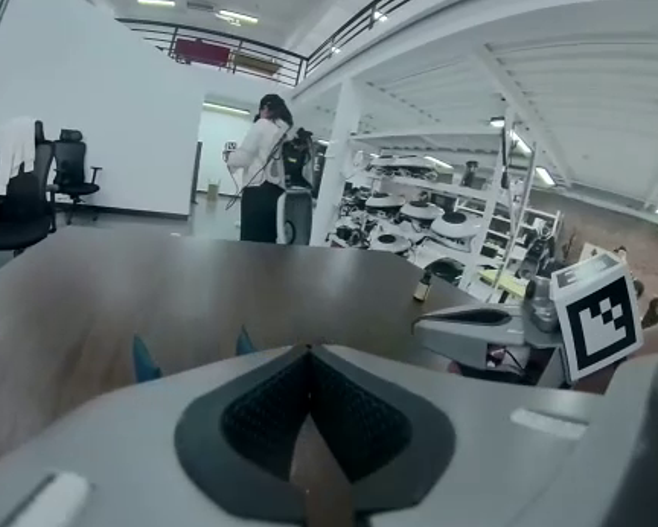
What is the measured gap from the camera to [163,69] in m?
1.994

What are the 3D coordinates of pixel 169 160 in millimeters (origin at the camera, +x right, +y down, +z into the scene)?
(-2230, -1414, 2593)

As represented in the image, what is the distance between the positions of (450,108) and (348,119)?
6.208 feet

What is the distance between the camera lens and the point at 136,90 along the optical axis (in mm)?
1929

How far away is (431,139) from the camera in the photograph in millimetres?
1768

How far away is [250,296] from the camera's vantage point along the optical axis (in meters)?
0.420

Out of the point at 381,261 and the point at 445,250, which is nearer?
the point at 381,261

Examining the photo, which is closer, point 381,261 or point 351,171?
point 381,261

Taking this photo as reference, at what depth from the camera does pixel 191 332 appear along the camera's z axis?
287 mm

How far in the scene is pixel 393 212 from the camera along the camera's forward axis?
218.4cm

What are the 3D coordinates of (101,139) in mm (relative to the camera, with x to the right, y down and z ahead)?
(-3016, -1583, 1941)

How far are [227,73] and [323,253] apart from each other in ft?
16.077

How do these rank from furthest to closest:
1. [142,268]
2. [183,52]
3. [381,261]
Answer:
1. [183,52]
2. [381,261]
3. [142,268]

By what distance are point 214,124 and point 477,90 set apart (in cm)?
522.2

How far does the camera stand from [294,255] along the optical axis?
687 millimetres

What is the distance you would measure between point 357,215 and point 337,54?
2355 mm

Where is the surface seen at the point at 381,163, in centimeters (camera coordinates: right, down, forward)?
(53.1, -97.1, 212.1)

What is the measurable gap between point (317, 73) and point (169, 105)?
2.339 m

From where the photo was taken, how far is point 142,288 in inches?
13.08

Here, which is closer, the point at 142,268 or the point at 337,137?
the point at 142,268

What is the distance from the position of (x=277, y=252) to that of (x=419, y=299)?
41.5 centimetres

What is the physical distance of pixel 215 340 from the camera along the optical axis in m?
0.292

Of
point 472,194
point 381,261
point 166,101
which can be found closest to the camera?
point 381,261
